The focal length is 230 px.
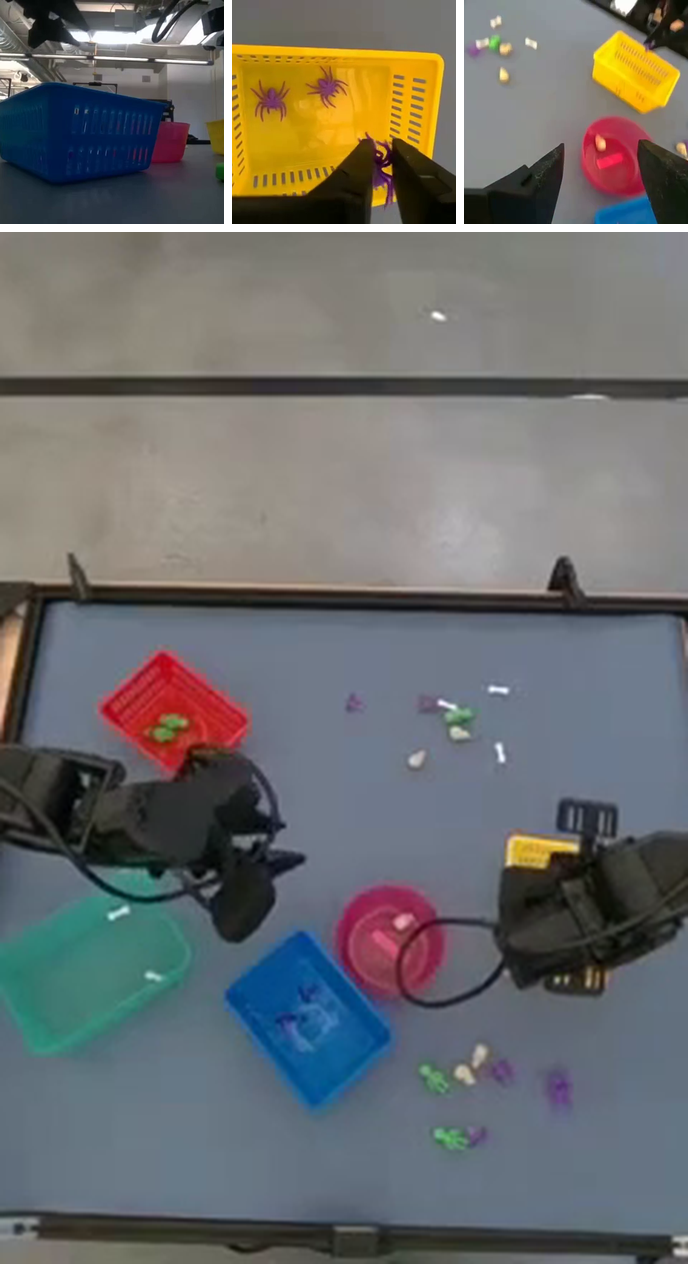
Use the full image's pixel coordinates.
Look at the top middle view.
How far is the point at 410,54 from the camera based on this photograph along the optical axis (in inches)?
5.88

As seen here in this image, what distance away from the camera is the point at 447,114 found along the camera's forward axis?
0.242 meters

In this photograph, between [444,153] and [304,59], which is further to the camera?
[444,153]

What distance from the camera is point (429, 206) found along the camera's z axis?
0.206 feet

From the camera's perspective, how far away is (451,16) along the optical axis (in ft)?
0.706

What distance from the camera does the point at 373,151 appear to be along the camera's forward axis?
8.8cm

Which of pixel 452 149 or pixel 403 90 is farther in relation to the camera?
pixel 452 149

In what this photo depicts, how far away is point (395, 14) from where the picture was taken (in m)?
0.200

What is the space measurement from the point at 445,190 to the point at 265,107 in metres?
0.159

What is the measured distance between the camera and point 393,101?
0.211m

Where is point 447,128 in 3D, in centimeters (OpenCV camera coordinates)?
(11.4, 1.8, 24.6)

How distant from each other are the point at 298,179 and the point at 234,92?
0.279 ft

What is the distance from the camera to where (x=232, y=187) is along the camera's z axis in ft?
0.525

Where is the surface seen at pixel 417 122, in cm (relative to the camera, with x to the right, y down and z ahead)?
(6.0, 0.9, 18.5)

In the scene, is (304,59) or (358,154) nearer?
(358,154)

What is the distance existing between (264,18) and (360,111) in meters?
0.108

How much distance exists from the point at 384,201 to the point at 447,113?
12.3cm
